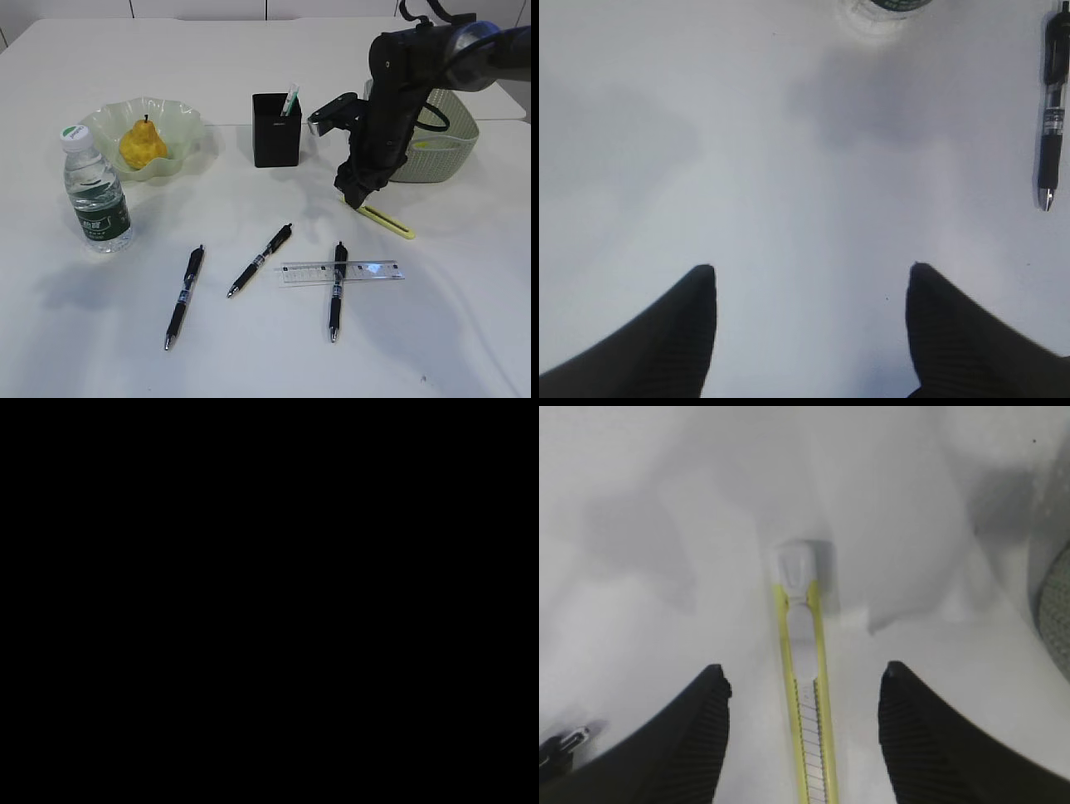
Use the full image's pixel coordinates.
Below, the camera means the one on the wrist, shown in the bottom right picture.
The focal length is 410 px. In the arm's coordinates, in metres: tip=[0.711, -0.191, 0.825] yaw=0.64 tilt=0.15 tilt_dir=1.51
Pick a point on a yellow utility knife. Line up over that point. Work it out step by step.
Yellow utility knife: at (805, 681)
Spot straight below the gripper: (796, 650)
Offset right in the picture ≈ 0.003 m
Offset up in the picture ≈ -0.011 m
Picture right, in the arm's axes = (cos(yaw), sin(yaw)) = (cos(0.64), sin(0.64)) = (0.802, 0.597)
Picture up, in the arm's axes = (-sin(yaw), cos(yaw)) = (-0.597, 0.802)
Move = offset right * picture right + offset up * picture up = 0.003 * (0.802, 0.597) + (-0.011) * (-0.597, 0.802) = (0.009, -0.007) m
New position = tip + move = (0.711, -0.191) + (0.009, -0.007) = (0.720, -0.198) m
Distance to move = sqrt(0.009^2 + (-0.007)^2) = 0.011 m
Lined up before the move (within 0.02 m)? 0.011 < 0.02, so yes
